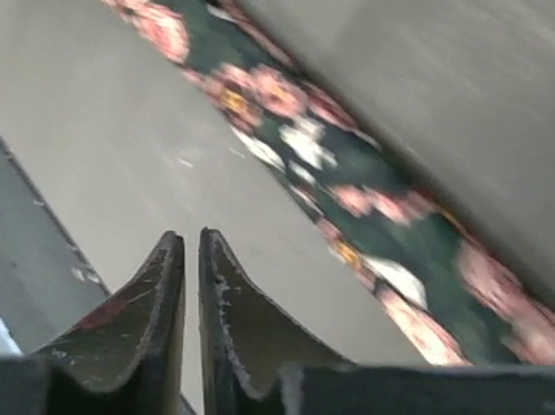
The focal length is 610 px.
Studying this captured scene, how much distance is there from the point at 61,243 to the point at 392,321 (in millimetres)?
200

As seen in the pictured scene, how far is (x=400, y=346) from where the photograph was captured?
8.68 inches

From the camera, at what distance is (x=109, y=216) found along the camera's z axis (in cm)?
30.2

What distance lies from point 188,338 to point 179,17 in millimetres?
149

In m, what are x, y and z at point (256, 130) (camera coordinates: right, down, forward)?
(-0.008, -0.027, 0.214)

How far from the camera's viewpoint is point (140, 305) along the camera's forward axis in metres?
0.095

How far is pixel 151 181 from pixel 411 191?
0.426ft

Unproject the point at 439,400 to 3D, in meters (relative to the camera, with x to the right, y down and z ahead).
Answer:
(0.009, 0.011, 0.036)

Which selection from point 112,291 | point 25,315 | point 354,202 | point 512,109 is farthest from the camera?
point 25,315

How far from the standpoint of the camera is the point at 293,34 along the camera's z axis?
0.678 feet

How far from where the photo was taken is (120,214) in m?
0.297

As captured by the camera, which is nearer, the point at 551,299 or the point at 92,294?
the point at 551,299

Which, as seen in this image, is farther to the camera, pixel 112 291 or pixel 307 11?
pixel 112 291

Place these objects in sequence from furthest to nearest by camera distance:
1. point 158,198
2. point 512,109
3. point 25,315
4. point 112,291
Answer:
point 25,315 → point 112,291 → point 158,198 → point 512,109

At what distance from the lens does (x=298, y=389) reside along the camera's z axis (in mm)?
35

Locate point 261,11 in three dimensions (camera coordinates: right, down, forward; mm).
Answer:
(-6, -70, 212)

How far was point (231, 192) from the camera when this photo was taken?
0.810 feet

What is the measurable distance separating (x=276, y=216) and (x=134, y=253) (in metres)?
0.096

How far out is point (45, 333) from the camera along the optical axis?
0.370 metres

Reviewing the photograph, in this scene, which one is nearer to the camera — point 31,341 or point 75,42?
point 75,42

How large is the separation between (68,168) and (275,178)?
0.448ft

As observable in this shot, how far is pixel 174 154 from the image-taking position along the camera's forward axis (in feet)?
0.854

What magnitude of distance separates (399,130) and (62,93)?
18.1 centimetres
